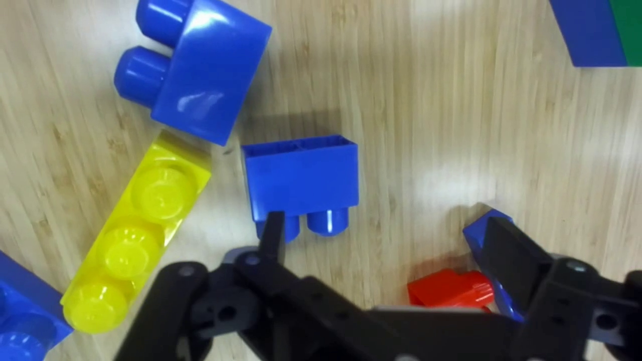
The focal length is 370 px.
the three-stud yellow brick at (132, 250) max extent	9.7 centimeters
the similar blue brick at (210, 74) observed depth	17.4 centimeters
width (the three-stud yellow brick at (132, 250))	3.2 centimeters
